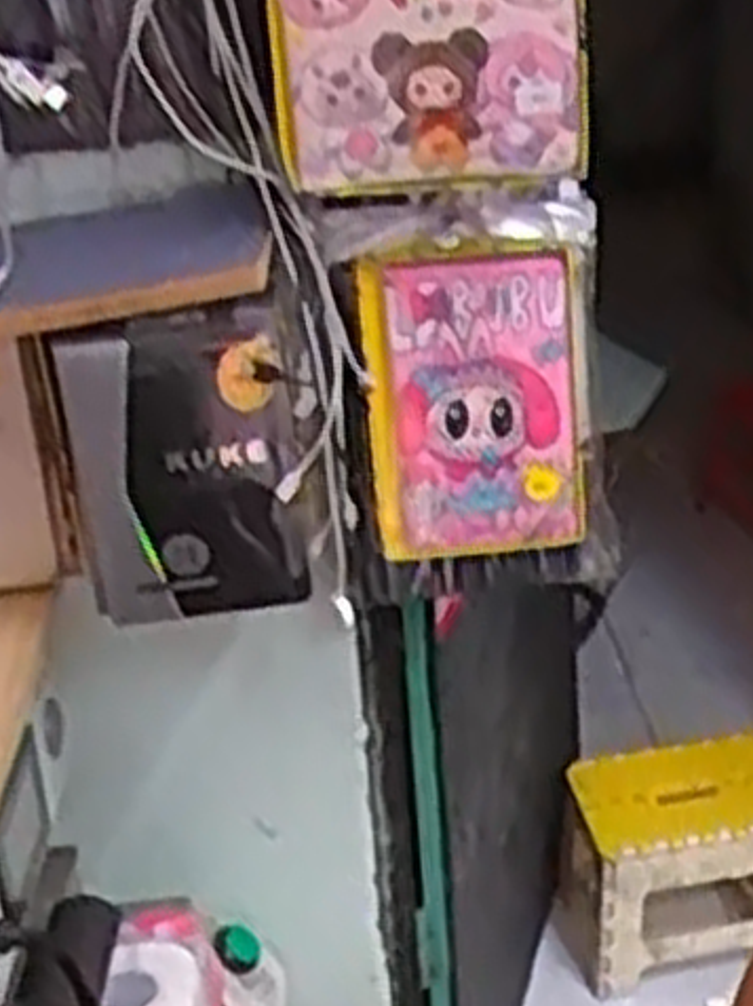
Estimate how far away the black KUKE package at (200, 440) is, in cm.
114.7
